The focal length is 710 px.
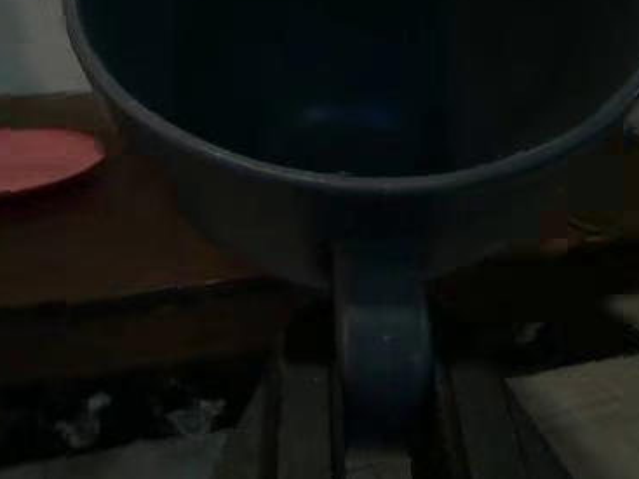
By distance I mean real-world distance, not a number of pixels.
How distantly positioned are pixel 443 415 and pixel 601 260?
0.561 m

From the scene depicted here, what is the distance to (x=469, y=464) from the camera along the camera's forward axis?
0.076 meters

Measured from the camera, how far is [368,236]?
0.313 ft

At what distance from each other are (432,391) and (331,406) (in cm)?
1.4

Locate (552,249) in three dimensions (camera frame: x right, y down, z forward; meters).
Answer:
(0.189, 0.007, 0.577)

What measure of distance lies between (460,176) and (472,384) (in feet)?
0.107

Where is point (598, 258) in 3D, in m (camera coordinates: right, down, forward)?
(0.233, 0.015, 0.596)

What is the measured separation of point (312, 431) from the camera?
77mm

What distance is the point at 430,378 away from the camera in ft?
0.286

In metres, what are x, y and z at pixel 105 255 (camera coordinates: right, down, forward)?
(-0.163, 0.011, 0.535)

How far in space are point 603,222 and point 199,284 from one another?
36.1 cm

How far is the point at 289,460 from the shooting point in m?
0.074

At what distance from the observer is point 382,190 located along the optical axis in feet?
0.302

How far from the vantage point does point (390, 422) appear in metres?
0.085

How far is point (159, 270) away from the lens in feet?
1.682

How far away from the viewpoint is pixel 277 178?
0.085 metres

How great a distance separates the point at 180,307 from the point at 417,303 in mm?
423
